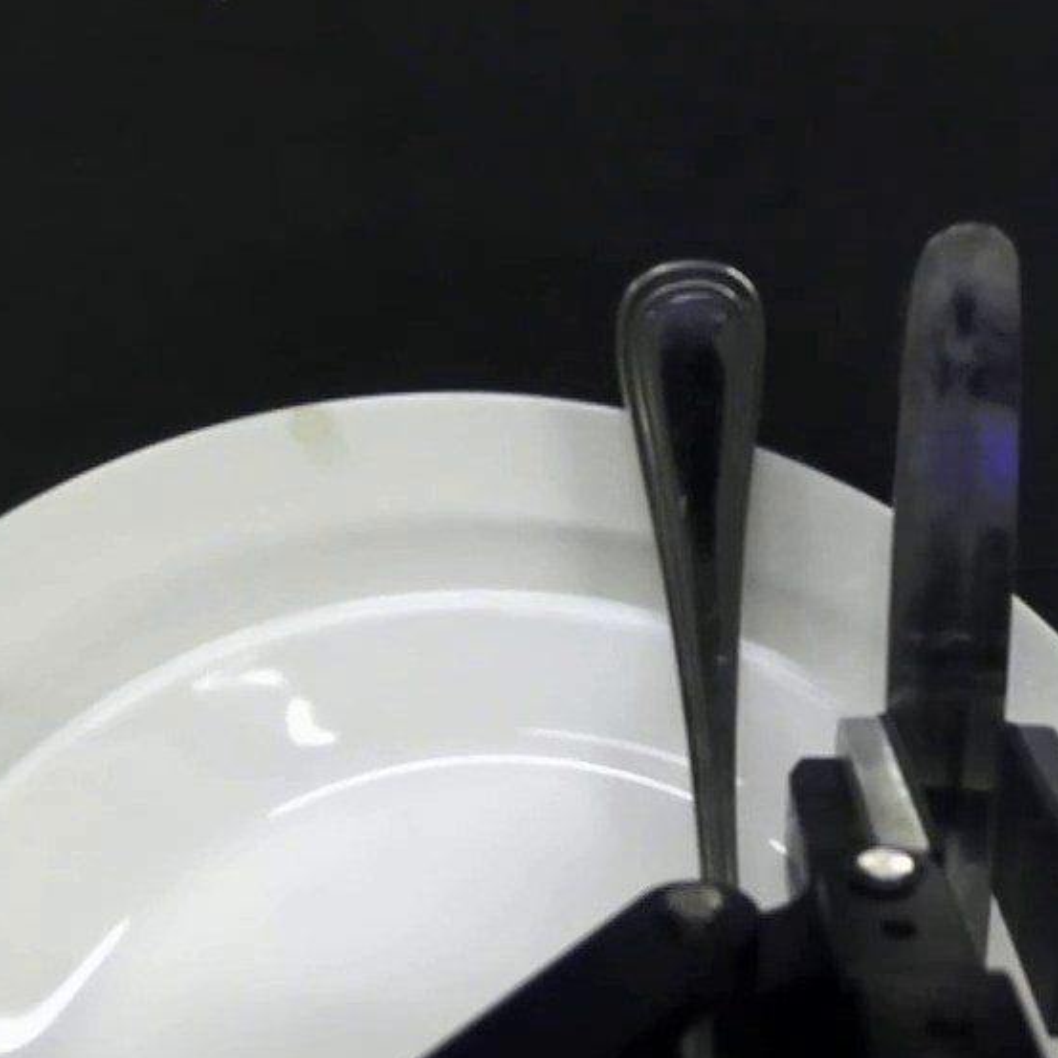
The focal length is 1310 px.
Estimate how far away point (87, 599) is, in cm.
18.1
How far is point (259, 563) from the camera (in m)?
0.183
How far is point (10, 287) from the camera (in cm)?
19.2
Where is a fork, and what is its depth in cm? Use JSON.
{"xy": [693, 425], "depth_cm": 17.7}
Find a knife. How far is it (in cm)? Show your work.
Pixel: (959, 479)
Edge pixels: (890, 577), (1012, 584)
Apparent size = √((1012 - 890)² + (584 - 577)²) = 122 px
Physical size ≈ 1.5 cm
Depth = focal length · physical size / apparent size = 1310 · 1.5 / 122 = 16.1 cm
